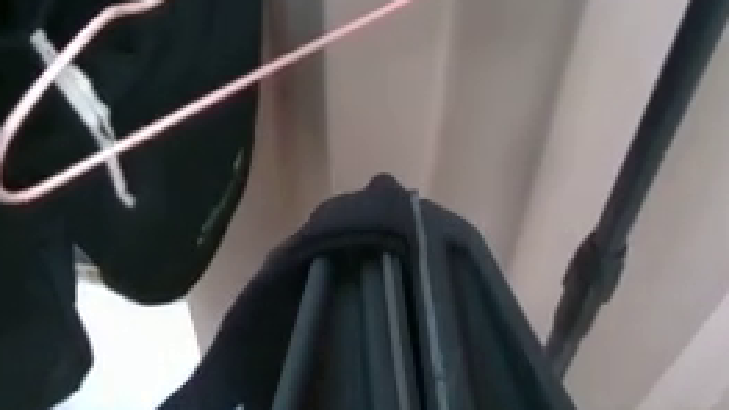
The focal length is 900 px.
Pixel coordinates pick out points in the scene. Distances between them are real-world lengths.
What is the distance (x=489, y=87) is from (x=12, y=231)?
45.7 centimetres

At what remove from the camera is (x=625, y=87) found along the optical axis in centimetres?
77.3

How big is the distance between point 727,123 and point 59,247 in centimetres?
58.0

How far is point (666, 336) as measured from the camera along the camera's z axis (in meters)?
1.054

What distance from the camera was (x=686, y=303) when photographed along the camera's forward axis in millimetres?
1002

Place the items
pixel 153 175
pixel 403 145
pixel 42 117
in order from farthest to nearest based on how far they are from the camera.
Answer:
pixel 403 145, pixel 153 175, pixel 42 117

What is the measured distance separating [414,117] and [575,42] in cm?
20.6

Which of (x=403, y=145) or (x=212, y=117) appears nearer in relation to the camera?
(x=212, y=117)

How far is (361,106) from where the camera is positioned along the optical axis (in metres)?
0.866

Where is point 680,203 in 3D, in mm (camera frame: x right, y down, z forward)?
(315, 0, 910)

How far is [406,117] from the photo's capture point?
900mm

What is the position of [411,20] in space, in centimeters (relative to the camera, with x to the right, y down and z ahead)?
(4.1, -16.0, 80.3)

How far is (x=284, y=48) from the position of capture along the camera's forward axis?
82.5cm

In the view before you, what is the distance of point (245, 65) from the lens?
0.771 m

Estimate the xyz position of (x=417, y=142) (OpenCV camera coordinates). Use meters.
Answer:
(0.054, -0.062, 0.936)

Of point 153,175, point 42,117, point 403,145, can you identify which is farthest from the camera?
point 403,145

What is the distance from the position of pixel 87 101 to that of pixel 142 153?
0.087 meters

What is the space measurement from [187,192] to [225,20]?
0.143 metres

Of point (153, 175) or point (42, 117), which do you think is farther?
point (153, 175)

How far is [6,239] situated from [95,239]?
0.389 feet

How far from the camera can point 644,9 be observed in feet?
2.326

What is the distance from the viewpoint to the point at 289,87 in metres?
0.862
